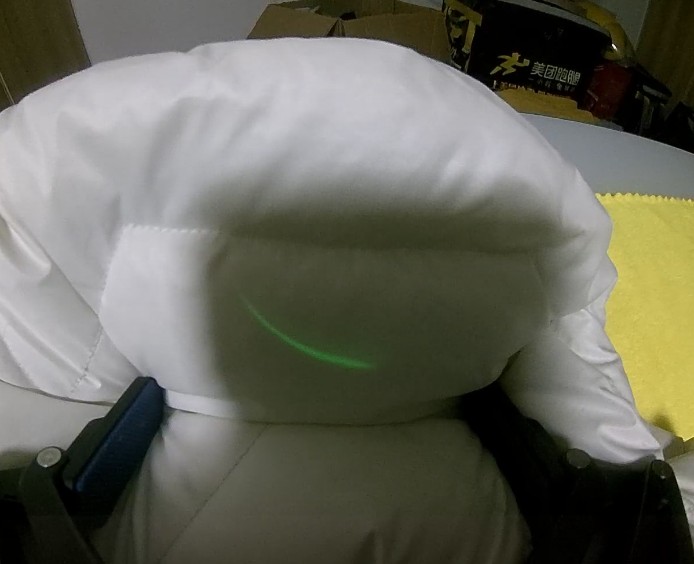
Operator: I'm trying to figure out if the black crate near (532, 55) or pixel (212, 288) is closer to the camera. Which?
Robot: pixel (212, 288)
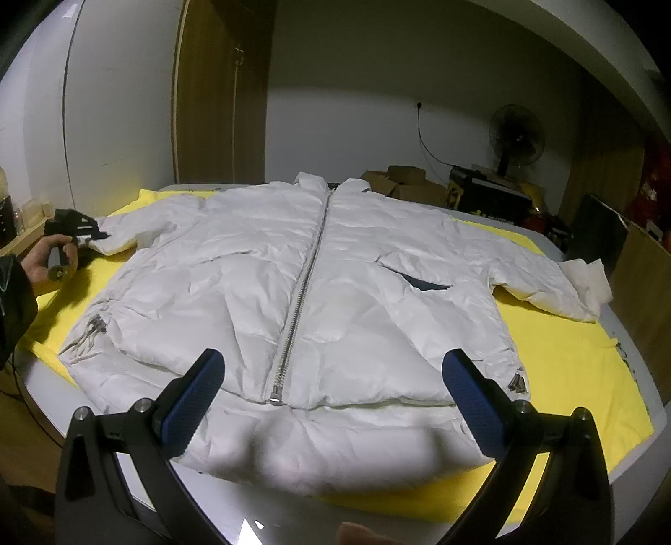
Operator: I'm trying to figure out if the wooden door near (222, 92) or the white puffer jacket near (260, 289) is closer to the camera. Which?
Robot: the white puffer jacket
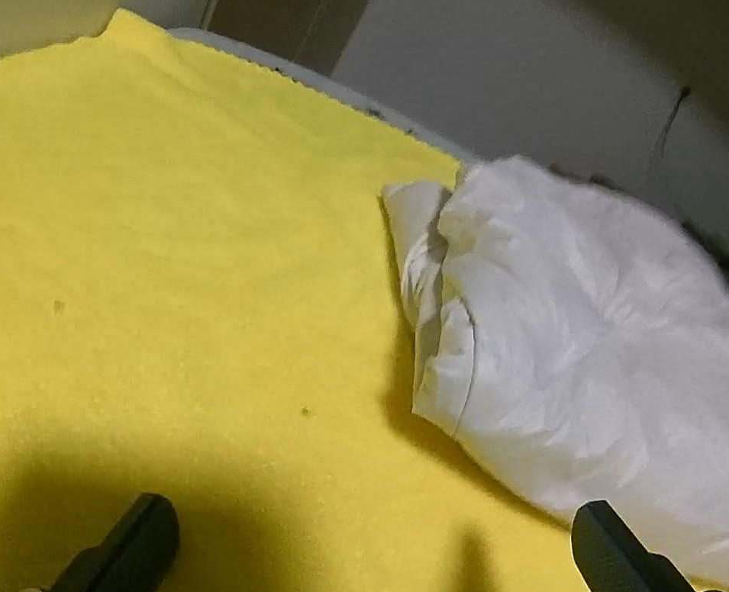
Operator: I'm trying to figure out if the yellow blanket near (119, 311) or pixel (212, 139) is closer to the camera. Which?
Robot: the yellow blanket near (119, 311)
